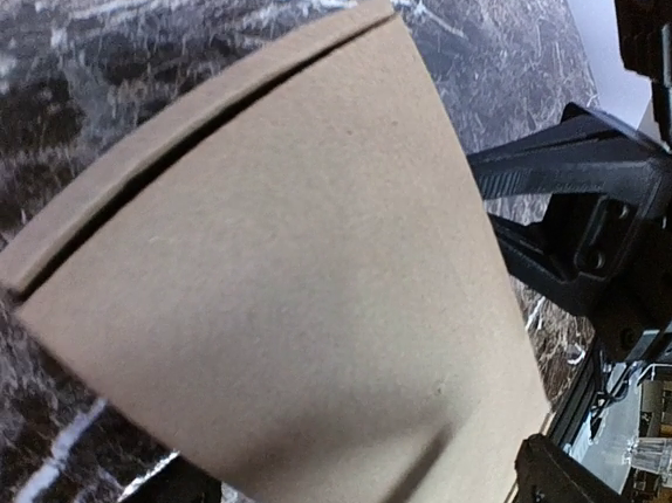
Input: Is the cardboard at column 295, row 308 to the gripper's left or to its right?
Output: Left, that's it.
